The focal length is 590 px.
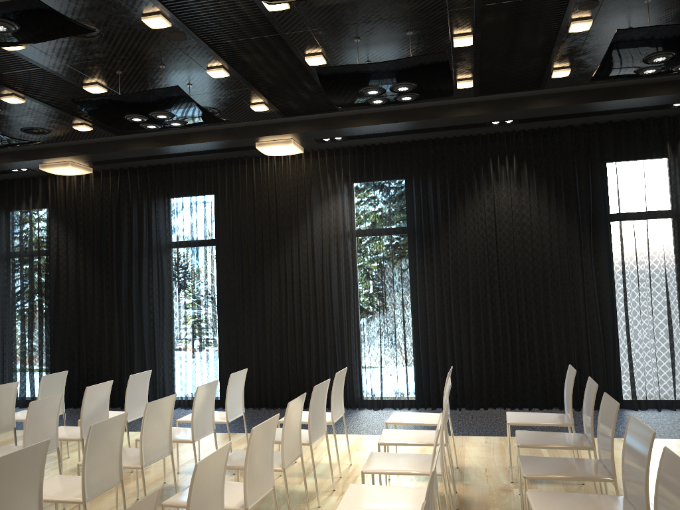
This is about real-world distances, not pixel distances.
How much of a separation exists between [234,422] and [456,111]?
15.1 ft

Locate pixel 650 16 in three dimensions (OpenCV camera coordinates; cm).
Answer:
(251, -193, 477)

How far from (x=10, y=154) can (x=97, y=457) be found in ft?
20.4

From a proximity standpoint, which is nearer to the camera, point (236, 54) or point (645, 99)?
point (236, 54)

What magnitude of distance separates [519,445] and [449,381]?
0.68 meters

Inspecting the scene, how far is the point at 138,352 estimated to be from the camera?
27.6ft

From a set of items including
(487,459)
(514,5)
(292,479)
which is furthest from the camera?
(487,459)

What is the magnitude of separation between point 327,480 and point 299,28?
3691mm

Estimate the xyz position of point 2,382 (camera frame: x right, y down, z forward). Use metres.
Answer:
(-5.10, 1.93, 8.89)

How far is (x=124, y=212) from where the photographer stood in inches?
336

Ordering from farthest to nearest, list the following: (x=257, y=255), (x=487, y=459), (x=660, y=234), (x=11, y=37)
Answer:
1. (x=257, y=255)
2. (x=660, y=234)
3. (x=487, y=459)
4. (x=11, y=37)

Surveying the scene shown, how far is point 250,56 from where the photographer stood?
5.29m

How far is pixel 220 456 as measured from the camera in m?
2.71

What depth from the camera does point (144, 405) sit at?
5.68 m

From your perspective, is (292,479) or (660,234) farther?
(660,234)

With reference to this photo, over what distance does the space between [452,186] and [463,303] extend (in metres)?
1.50

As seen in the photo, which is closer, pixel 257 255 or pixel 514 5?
pixel 514 5

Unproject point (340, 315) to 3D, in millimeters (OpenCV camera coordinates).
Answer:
(4, 795, 7705)

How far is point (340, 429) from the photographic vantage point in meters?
6.64

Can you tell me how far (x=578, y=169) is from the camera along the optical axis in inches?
286

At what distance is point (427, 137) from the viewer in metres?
7.71

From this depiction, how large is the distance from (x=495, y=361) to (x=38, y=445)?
5658 millimetres

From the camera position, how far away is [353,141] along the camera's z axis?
7762 mm
